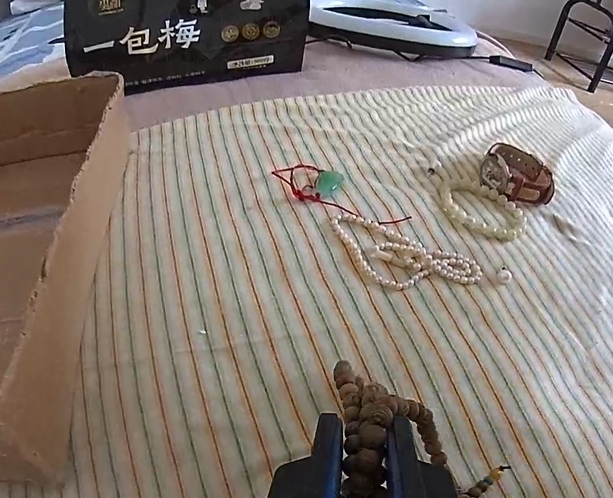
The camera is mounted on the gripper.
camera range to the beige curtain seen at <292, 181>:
No beige curtain visible
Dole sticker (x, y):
Dole sticker not found
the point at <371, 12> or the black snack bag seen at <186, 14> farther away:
The point at <371, 12>
